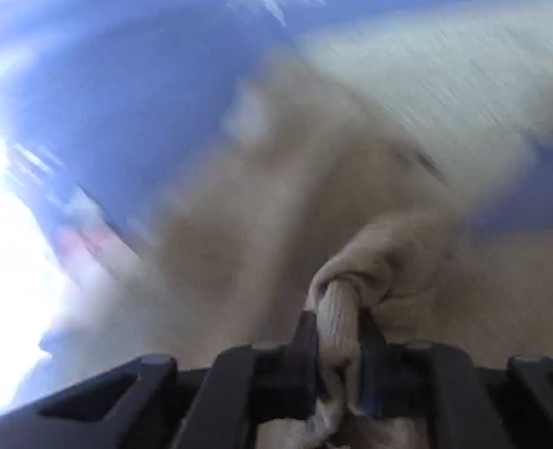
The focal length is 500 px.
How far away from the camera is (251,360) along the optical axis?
0.098m

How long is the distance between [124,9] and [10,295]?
1.168 ft

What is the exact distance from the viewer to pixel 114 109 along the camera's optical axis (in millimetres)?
353

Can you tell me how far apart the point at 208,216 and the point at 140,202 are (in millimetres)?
63

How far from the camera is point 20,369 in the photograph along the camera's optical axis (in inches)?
8.68

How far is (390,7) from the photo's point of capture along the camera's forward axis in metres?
0.387

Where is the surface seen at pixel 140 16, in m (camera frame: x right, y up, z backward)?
(-0.143, 0.208, -0.462)

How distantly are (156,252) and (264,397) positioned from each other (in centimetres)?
15.2

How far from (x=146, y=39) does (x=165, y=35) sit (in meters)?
0.019

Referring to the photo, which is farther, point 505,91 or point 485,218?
point 505,91

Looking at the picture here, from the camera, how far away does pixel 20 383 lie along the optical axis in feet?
0.700

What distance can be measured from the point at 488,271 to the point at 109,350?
0.169m

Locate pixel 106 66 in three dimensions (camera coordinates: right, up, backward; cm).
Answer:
(-15.1, 13.5, -40.3)

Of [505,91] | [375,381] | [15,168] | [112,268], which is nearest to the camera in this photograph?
[375,381]

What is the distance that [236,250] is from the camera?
223mm

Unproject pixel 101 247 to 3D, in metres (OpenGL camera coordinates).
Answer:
(-0.097, -0.013, -0.264)

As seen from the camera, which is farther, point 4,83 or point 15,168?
point 4,83

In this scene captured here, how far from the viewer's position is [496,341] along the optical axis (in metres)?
0.176

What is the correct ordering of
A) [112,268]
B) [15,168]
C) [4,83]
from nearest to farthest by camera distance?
[112,268] → [15,168] → [4,83]

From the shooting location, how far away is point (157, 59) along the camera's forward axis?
392 mm

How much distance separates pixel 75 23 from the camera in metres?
0.490

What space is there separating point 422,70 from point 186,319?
8.78 inches

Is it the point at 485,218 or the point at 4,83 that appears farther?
the point at 4,83
